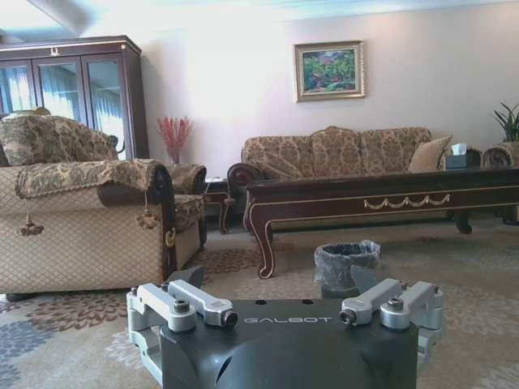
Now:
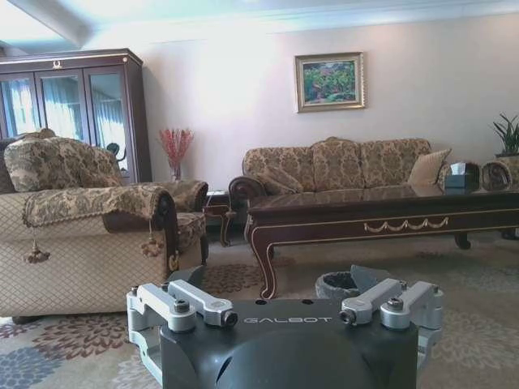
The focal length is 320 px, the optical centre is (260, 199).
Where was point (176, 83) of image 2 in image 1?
[175, 72]
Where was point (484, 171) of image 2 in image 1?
[485, 157]
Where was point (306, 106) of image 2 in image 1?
[306, 95]
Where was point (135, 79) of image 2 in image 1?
[133, 67]
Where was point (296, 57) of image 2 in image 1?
[295, 46]
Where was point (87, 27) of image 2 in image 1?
[86, 15]
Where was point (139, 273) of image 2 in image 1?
[135, 249]
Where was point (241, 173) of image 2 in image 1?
[240, 161]
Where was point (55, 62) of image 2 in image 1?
[53, 50]
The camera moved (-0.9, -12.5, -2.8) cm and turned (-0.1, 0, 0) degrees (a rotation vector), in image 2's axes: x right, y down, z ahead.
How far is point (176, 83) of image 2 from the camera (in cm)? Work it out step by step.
Match in image 1: (175, 72)
Lens distortion: small
With the camera's turn undone = (175, 72) rotated by (0.1, 0, 0) degrees = (175, 71)
Parallax in y = 71 − 83 = -12 px
Pixels from centre = 71 − 199 = -128 px
Depth = (focal length × move down − pixels from centre × move ahead) ÷ parallax = (320 × (-12.5) − (-128) × (-2.8)) ÷ (-12) = (-4000 − 358.4) ÷ (-12) = -4358.4 ÷ (-12) = 363.2 cm
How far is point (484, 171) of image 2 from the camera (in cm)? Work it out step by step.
Match in image 1: (485, 157)
Lens distortion: small
With the camera's turn undone = (485, 157) rotated by (0.1, 0, 0) degrees = (485, 156)
Parallax in y = 156 − 171 = -15 px
Pixels from centre = 156 − 199 = -43 px
Depth = (focal length × move down − pixels from centre × move ahead) ÷ parallax = (320 × (-12.5) − (-43) × (-2.8)) ÷ (-15) = (-4000 − 120.4) ÷ (-15) = -4120.4 ÷ (-15) = 274.7 cm
